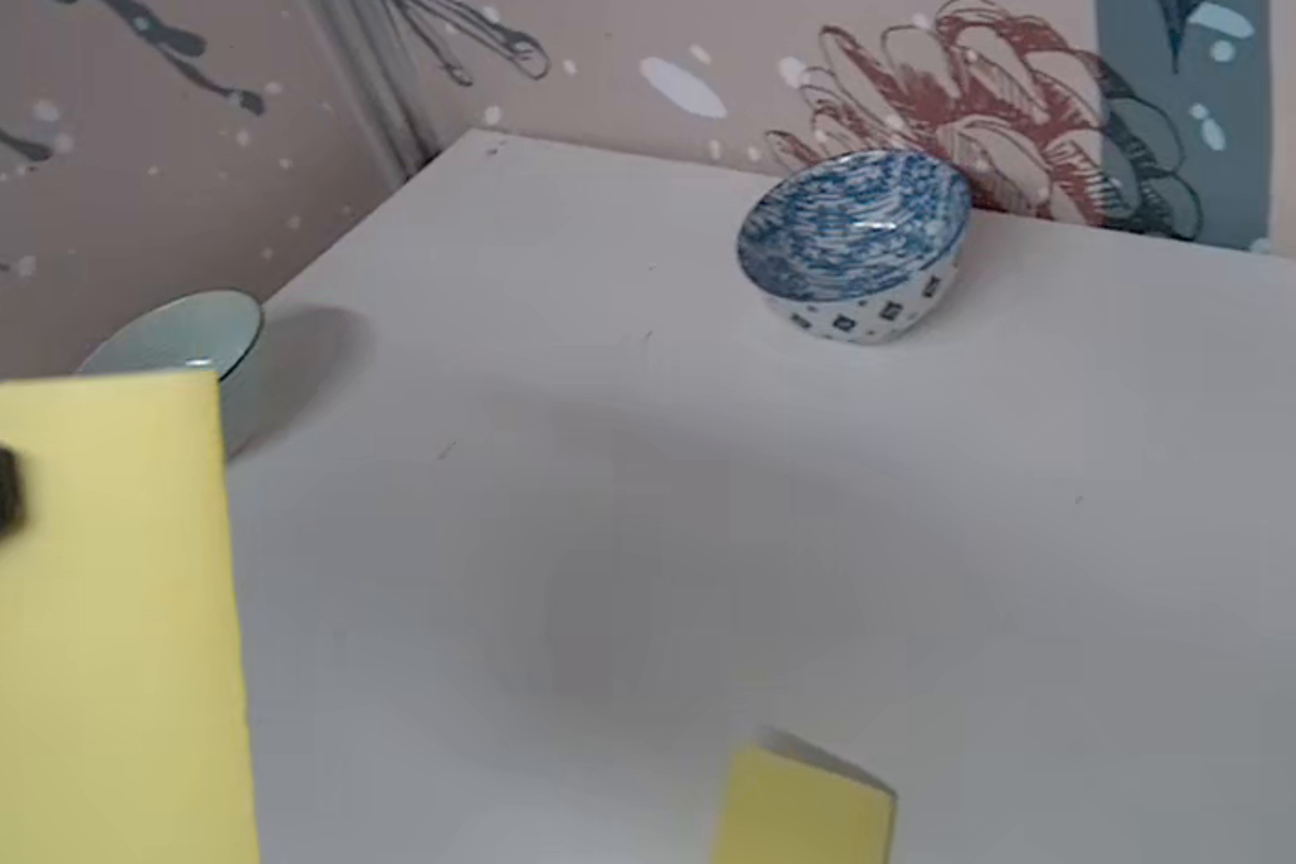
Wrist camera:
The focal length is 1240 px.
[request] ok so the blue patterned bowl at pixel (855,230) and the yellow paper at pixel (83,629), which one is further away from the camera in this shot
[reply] the blue patterned bowl
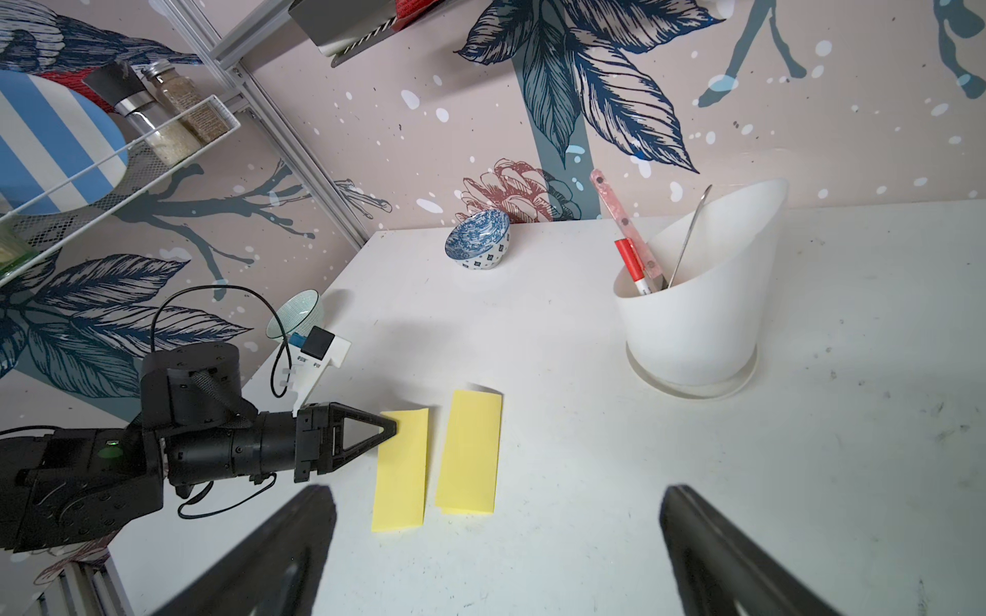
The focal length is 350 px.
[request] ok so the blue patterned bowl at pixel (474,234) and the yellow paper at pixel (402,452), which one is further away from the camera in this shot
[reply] the blue patterned bowl
